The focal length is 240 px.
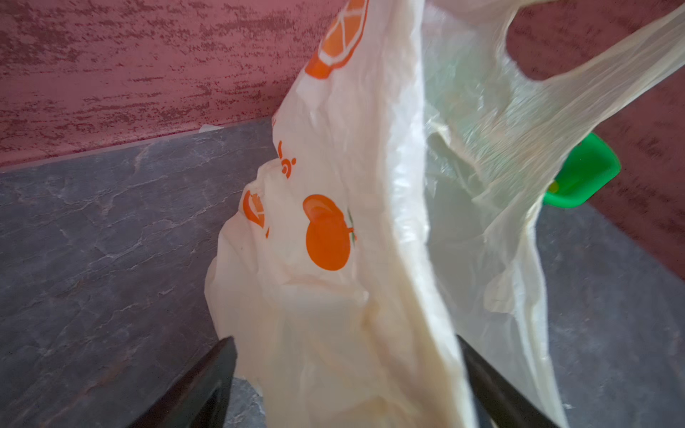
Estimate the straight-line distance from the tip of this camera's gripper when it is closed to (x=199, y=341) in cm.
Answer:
19.2

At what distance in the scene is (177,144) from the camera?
0.34 meters

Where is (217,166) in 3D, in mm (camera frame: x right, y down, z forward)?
(-170, -59, 335)

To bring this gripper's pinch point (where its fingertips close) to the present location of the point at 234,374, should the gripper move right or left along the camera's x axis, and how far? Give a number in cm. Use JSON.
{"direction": "left", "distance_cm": 9.0}

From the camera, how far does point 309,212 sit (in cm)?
13.4

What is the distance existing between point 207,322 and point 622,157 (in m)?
0.75

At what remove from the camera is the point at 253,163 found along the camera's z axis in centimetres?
35.2

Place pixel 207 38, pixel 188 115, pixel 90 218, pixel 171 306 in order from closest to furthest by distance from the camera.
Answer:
pixel 171 306, pixel 90 218, pixel 207 38, pixel 188 115

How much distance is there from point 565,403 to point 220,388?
369 mm

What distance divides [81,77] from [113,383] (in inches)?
11.85

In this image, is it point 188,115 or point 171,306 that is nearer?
point 171,306

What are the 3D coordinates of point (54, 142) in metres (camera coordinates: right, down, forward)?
(-0.355, -0.081, 0.298)

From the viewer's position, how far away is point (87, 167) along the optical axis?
0.29 m

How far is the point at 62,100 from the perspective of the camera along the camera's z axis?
275 millimetres

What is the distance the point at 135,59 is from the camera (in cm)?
28.3

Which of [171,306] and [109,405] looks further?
[171,306]

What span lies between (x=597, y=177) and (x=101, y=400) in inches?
24.48

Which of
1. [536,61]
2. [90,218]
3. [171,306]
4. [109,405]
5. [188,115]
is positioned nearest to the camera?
[109,405]

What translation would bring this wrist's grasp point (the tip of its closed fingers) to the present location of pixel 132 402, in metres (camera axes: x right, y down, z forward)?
(-0.164, 0.091, 0.097)

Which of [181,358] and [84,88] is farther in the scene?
[84,88]

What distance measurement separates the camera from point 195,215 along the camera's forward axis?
289 millimetres

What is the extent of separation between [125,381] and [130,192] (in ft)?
0.63

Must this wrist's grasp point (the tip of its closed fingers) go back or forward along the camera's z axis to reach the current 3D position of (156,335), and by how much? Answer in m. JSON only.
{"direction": "forward", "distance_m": 0.124}

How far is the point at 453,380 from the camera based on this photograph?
0.06 metres

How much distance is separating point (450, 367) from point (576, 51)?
692 millimetres

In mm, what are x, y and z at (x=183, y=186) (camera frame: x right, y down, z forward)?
(-199, -31, 307)

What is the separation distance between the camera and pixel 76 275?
0.23m
